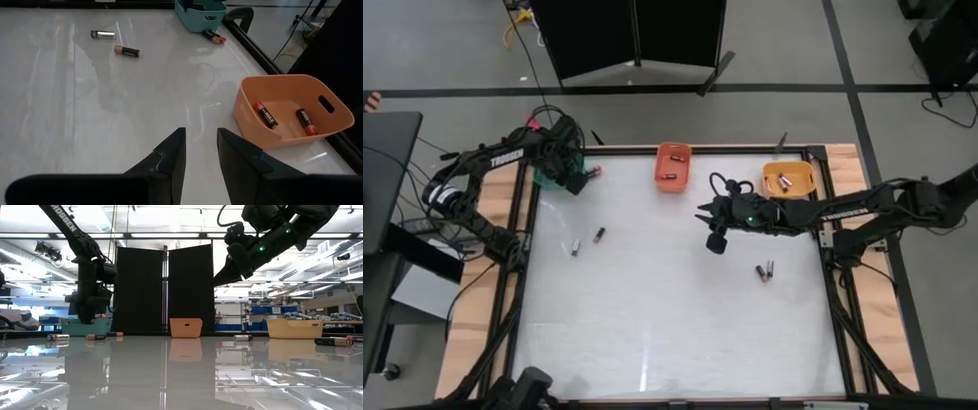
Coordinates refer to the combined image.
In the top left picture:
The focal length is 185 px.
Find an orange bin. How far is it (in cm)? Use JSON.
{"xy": [292, 111], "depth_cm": 32.0}
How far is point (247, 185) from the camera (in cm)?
6.6
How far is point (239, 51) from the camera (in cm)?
43.7
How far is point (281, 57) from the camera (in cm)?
199.3
